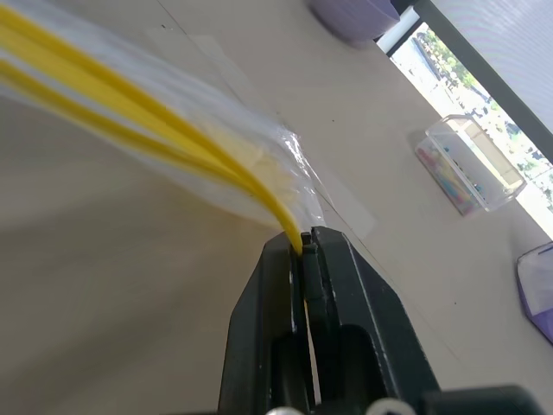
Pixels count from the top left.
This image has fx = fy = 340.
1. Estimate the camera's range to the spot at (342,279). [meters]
0.068m
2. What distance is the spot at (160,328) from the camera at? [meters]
0.094m
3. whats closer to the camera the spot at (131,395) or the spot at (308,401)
the spot at (308,401)
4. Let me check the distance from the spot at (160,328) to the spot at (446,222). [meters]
0.278m
